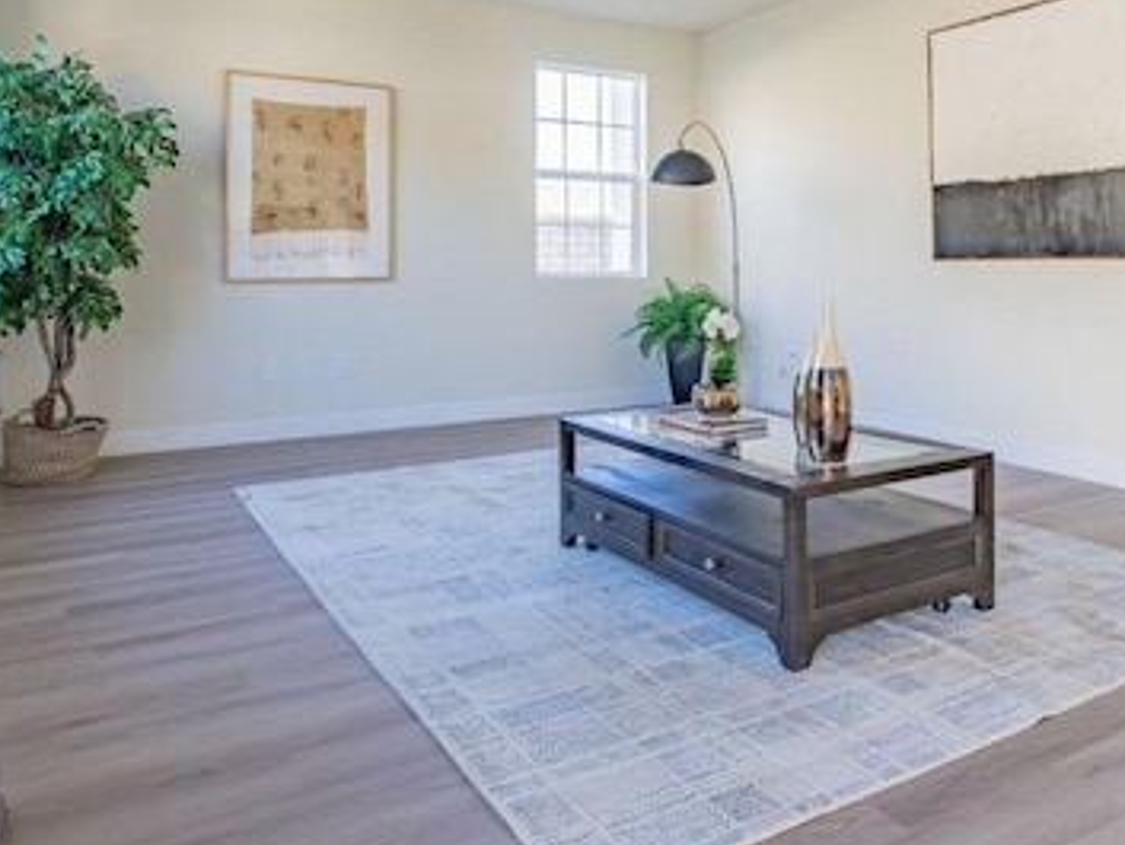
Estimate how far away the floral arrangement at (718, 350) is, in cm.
336.5
